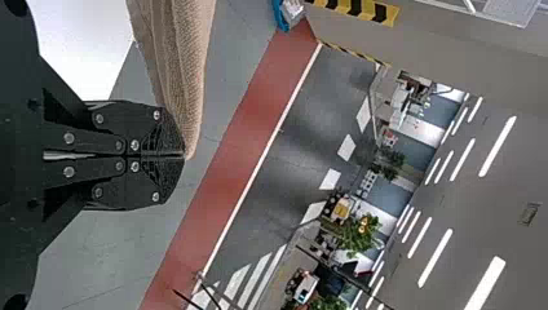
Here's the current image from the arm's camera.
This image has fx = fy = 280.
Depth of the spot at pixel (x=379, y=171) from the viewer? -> 13.46 m.
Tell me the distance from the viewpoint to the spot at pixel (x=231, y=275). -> 4.04 m.
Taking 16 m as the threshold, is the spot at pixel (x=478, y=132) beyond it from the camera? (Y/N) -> N.
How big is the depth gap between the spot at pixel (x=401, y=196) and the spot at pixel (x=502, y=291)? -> 10.18 m.
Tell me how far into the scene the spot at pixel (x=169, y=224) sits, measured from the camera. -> 2.18 m.
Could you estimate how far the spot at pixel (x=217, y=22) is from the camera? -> 1.66 m.
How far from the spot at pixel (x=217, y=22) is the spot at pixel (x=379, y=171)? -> 13.00 m.
